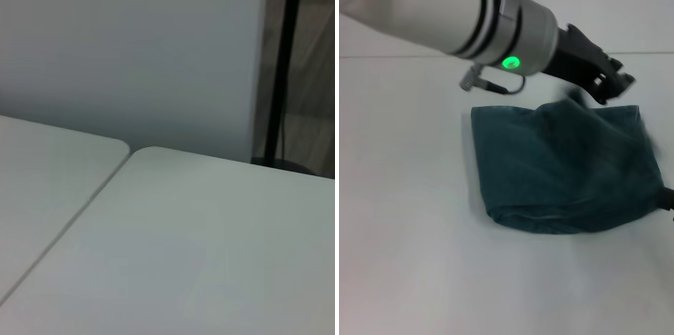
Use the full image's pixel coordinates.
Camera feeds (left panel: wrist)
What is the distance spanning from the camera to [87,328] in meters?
0.478

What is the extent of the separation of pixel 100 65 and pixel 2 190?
205 mm

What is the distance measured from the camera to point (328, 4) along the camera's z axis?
2.887m

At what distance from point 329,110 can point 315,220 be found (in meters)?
1.520

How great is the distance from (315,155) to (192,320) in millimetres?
1399

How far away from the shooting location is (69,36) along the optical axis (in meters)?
0.714

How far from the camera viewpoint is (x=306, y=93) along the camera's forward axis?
213.6 centimetres

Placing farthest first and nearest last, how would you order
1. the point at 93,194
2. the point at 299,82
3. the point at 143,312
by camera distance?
the point at 299,82 > the point at 93,194 > the point at 143,312

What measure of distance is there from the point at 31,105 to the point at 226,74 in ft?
0.983

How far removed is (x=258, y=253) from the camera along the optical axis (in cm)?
54.9

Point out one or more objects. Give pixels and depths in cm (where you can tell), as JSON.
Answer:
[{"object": "white wall panel", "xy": [113, 50], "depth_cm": 70.3}, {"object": "black stand", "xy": [280, 69]}]

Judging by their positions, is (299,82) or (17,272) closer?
(17,272)

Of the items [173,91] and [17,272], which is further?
[173,91]

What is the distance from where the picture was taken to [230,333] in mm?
470

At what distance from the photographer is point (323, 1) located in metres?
2.916

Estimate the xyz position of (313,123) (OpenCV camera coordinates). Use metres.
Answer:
(0.504, -0.150, 1.955)

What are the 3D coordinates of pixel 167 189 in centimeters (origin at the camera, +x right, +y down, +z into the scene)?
(0.0, 2.5, 64.4)

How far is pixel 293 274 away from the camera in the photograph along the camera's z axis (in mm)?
525
